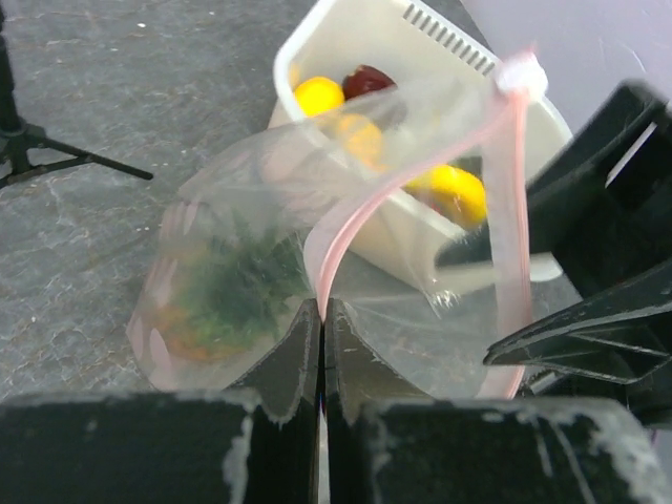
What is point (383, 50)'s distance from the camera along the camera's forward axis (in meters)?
0.561

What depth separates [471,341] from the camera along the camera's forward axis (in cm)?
54.2

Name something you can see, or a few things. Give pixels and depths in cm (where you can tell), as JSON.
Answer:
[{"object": "zip-top bag", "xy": [225, 225]}, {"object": "pink zipper", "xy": [344, 225]}, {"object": "white tub", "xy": [424, 21], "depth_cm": 52.7}]

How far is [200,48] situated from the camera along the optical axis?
21.60 inches

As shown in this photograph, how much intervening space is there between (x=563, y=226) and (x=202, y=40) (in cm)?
49.3

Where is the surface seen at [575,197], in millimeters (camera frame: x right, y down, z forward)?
(118, -27, 225)

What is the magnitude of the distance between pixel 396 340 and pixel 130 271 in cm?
27.9

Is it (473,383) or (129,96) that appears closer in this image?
(129,96)

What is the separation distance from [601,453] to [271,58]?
0.634 metres

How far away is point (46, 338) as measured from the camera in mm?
356

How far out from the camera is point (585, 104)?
0.782 metres

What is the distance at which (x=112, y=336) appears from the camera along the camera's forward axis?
37.7 centimetres

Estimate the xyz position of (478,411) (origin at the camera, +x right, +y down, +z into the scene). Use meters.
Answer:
(0.010, 0.012, 0.033)

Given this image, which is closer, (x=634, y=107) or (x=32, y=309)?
(x=634, y=107)

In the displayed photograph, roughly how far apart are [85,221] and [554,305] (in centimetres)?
57.3

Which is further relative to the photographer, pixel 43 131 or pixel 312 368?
pixel 43 131

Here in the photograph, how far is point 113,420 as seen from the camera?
0.106ft

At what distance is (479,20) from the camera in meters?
0.907
